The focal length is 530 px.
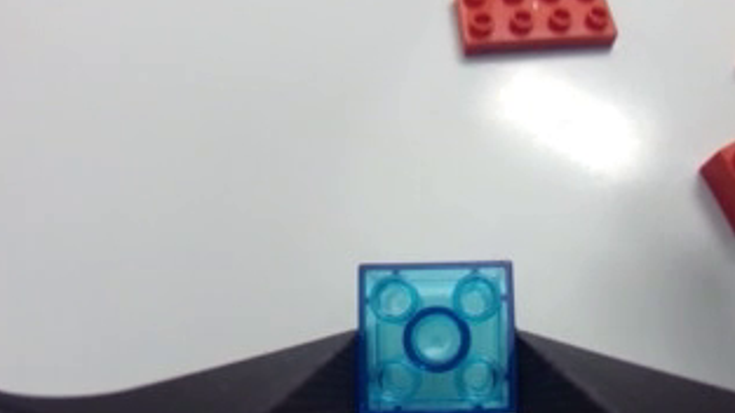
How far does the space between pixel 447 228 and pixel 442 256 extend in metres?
0.01

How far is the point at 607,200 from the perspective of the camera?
17.7 centimetres

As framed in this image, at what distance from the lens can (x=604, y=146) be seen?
0.601 ft

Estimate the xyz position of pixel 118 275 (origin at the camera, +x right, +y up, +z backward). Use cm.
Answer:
(-9.8, -2.7, -19.3)

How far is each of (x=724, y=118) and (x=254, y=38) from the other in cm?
20.1

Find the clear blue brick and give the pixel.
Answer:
(437, 341)

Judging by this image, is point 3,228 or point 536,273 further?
point 3,228

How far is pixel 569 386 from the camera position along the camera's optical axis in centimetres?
6.5

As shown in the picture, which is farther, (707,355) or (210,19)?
(210,19)

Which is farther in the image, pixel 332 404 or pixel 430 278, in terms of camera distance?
pixel 430 278

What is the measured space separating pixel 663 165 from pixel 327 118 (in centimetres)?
12.9

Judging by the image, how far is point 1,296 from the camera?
0.20 meters

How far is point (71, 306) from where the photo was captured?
19.2 cm

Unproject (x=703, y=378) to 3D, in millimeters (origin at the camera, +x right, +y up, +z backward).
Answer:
(114, -61, -151)

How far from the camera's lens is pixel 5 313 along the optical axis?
0.641 feet

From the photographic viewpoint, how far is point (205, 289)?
18.6 centimetres

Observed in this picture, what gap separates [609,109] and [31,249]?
250mm

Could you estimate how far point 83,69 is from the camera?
230 millimetres
